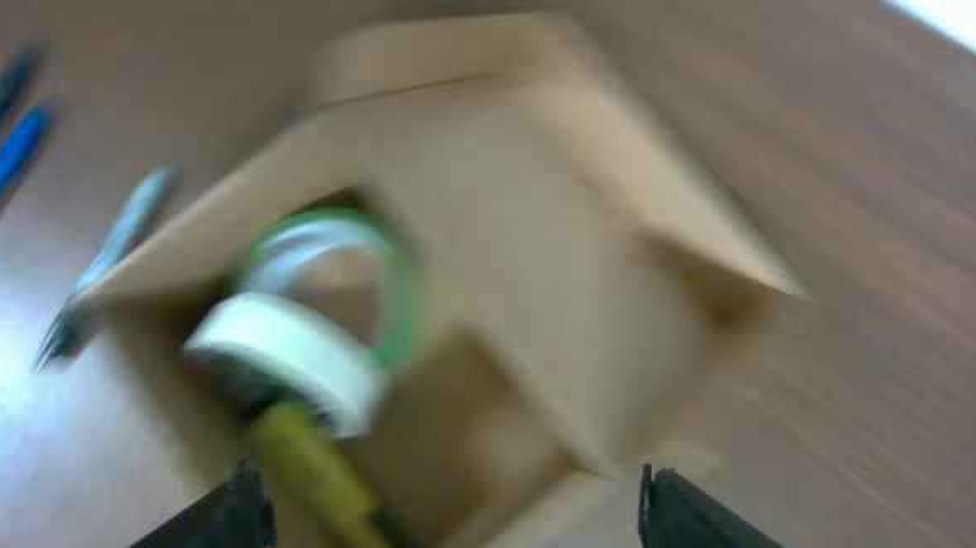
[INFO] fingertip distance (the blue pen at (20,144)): 16.3 in.
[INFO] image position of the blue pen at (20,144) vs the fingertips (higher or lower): Higher.
